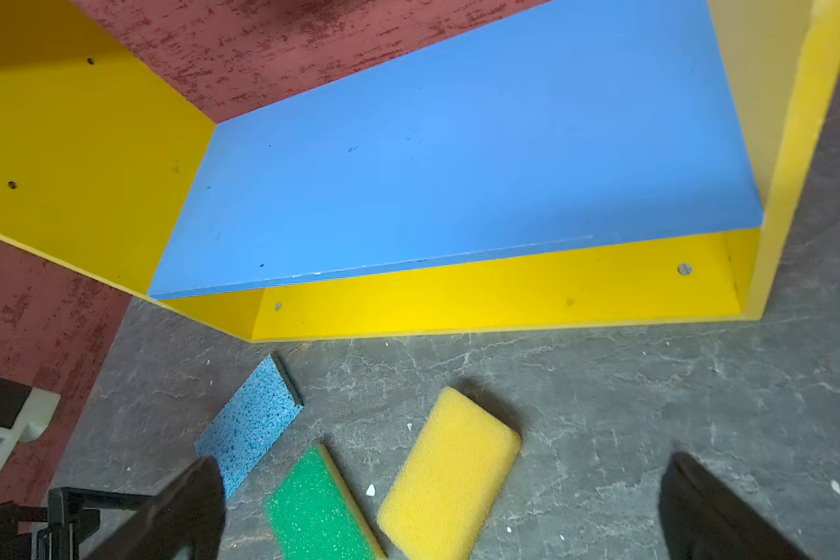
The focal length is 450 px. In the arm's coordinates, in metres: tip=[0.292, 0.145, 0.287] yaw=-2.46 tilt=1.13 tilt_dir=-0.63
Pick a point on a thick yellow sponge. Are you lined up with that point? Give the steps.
Thick yellow sponge: at (449, 482)
Going straight down, the gripper lands at: (634, 537)
Offset right in the picture ≈ -0.120 m
Offset up in the picture ≈ 0.033 m
Picture right, in the arm's axes = (cos(yaw), sin(yaw)) = (cos(-2.46), sin(-2.46)) = (-0.777, -0.630)
Picture up, in the arm's axes = (-sin(yaw), cos(yaw)) = (0.630, -0.777)
Move = offset right × picture right + offset up × picture up = -0.120 × (-0.777, -0.630) + 0.033 × (0.630, -0.777) = (0.114, 0.050) m
New position = tip + move = (0.292, 0.145) + (0.114, 0.050) = (0.406, 0.195) m
Length of the move = √(0.114² + 0.050²) = 0.124 m
Lined up (within 0.02 m)? 0.124 ≥ 0.02, so no
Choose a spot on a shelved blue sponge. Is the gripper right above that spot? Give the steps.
Shelved blue sponge: at (264, 407)
Going straight down, the gripper lands at: (634, 537)
Offset right in the picture ≈ -0.337 m
Offset up in the picture ≈ 0.109 m
Picture right, in the arm's axes = (cos(yaw), sin(yaw)) = (cos(-2.46), sin(-2.46)) = (-0.777, -0.630)
Picture up, in the arm's axes = (-sin(yaw), cos(yaw)) = (0.630, -0.777)
Move = offset right × picture right + offset up × picture up = -0.337 × (-0.777, -0.630) + 0.109 × (0.630, -0.777) = (0.331, 0.128) m
New position = tip + move = (0.292, 0.145) + (0.331, 0.128) = (0.623, 0.273) m
Length of the move = √(0.331² + 0.128²) = 0.355 m
Lined up (within 0.02 m)? 0.355 ≥ 0.02, so no
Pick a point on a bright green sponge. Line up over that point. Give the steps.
Bright green sponge: at (334, 557)
Going straight down, the gripper lands at: (634, 537)
Offset right in the picture ≈ -0.224 m
Offset up in the picture ≈ -0.011 m
Picture right, in the arm's axes = (cos(yaw), sin(yaw)) = (cos(-2.46), sin(-2.46)) = (-0.777, -0.630)
Picture up, in the arm's axes = (-sin(yaw), cos(yaw)) = (0.630, -0.777)
Move = offset right × picture right + offset up × picture up = -0.224 × (-0.777, -0.630) + (-0.011) × (0.630, -0.777) = (0.167, 0.150) m
New position = tip + move = (0.292, 0.145) + (0.167, 0.150) = (0.459, 0.295) m
Length of the move = √(0.167² + 0.150²) = 0.224 m
Lined up before moving (within 0.02 m)? 0.224 ≥ 0.02, so no
